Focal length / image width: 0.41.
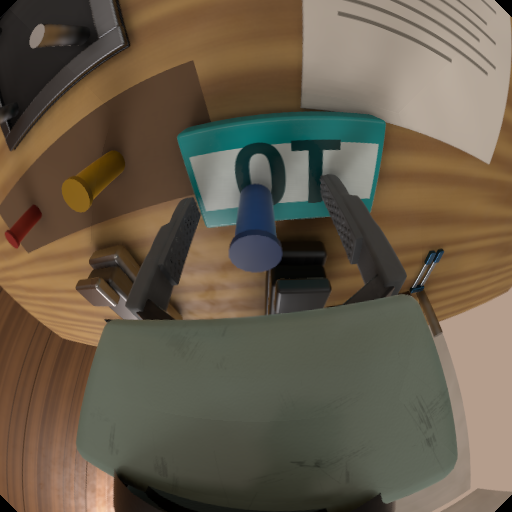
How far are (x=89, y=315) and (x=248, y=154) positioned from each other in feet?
1.509

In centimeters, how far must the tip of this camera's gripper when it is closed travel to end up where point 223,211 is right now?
3.0

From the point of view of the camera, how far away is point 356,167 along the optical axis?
119mm

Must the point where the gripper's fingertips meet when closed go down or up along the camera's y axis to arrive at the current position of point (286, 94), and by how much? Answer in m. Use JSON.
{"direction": "up", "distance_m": 0.064}

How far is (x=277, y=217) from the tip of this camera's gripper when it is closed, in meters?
0.028

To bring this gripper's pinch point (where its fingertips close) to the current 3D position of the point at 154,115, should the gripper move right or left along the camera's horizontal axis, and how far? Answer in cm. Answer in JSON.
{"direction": "left", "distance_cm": 7.1}

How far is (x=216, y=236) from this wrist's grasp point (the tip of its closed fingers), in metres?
0.076

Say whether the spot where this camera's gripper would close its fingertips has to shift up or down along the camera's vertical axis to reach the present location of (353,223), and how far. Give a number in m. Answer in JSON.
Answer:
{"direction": "down", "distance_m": 0.025}

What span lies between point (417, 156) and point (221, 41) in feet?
0.553

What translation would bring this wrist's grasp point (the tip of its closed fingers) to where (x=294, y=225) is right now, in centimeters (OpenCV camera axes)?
(3.3, 1.2, 5.3)

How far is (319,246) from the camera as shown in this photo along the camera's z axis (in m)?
0.184

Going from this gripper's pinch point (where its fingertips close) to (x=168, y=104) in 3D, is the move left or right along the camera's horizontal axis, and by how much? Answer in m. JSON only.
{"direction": "left", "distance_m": 0.059}

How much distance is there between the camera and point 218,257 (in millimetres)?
212

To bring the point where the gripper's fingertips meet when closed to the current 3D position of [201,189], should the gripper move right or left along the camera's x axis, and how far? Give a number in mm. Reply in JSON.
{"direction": "left", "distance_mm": 37}

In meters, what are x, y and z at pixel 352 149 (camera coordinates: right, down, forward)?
(0.060, -0.066, 0.110)

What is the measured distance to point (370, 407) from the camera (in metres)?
0.026

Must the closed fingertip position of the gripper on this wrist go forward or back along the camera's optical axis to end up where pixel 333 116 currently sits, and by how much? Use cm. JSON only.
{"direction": "back", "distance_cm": 3.2}

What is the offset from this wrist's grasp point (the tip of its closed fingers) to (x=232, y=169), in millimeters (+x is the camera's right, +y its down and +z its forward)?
(-15, -15, -6)

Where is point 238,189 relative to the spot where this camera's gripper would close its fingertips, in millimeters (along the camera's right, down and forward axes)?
(-12, -5, 4)

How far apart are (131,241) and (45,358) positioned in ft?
4.288
